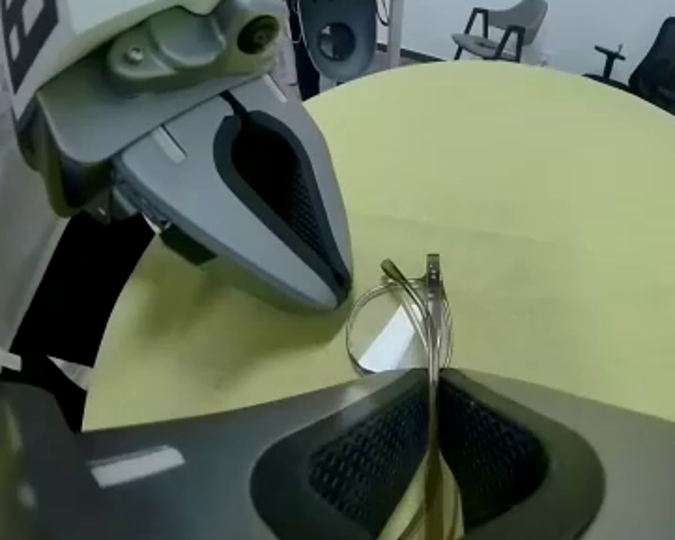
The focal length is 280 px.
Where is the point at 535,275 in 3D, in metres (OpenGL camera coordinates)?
(0.120, -0.007, -0.145)

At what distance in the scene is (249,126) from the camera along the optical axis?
117 millimetres

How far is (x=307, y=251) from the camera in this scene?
0.126 m

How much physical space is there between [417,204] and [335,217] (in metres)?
0.076

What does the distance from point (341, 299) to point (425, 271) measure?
55mm

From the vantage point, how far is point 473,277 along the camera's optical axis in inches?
6.00

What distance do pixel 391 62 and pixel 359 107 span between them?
4.779 feet

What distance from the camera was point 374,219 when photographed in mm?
187

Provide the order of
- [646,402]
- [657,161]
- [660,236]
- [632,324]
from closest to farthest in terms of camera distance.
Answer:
[646,402] < [632,324] < [660,236] < [657,161]

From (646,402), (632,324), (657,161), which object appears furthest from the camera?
(657,161)

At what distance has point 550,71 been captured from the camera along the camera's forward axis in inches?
13.40

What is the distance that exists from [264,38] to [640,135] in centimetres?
48.0

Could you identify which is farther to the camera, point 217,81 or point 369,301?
point 369,301

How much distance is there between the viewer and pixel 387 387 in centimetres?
9.7

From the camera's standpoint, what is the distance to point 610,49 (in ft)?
3.000

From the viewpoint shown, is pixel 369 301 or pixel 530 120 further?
pixel 530 120

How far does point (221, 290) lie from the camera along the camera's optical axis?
0.172 meters

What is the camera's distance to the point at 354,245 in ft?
0.583

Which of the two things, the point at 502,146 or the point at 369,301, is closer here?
the point at 369,301

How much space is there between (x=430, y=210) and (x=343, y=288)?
0.299 ft

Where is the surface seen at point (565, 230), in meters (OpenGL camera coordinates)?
(0.163, 0.024, -0.158)

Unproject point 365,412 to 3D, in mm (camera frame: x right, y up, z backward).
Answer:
(6, -39, -76)

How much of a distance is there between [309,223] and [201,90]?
0.238ft
